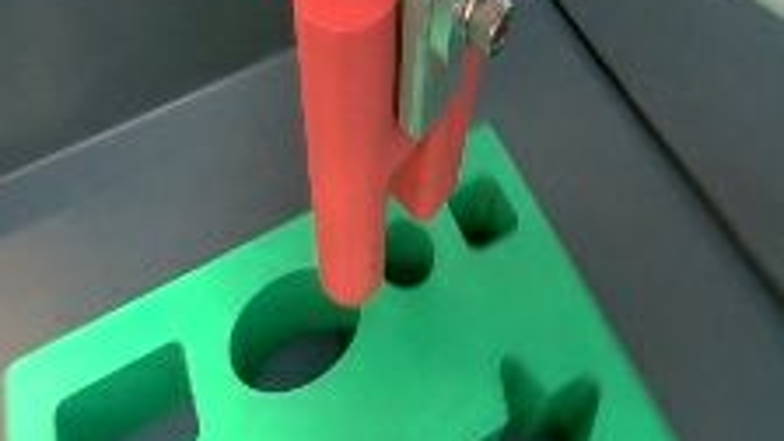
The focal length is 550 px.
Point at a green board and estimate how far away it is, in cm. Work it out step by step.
Location: (481, 337)
Endpoints: (8, 376), (635, 376)
Apparent span = 635 − 8 = 627 px
Physical span ≈ 25.0 cm
Depth = focal length × physical span / apparent span = 550 × 25.0 / 627 = 21.9 cm
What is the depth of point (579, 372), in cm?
21.4
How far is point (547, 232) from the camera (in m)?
0.243
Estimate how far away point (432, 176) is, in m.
0.181
